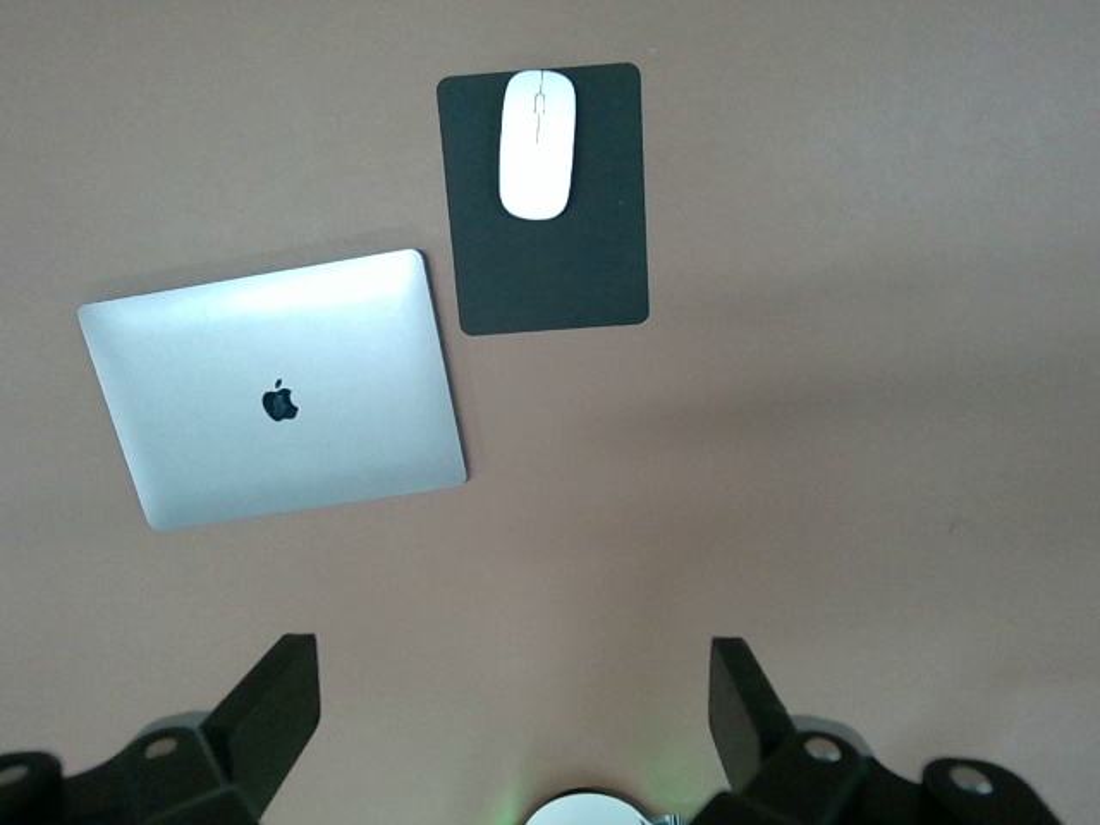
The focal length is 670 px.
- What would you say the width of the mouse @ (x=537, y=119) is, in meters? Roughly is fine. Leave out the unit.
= 0.06
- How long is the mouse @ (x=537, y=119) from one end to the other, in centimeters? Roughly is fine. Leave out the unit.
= 11
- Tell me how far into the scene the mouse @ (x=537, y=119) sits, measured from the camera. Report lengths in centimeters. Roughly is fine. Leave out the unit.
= 52
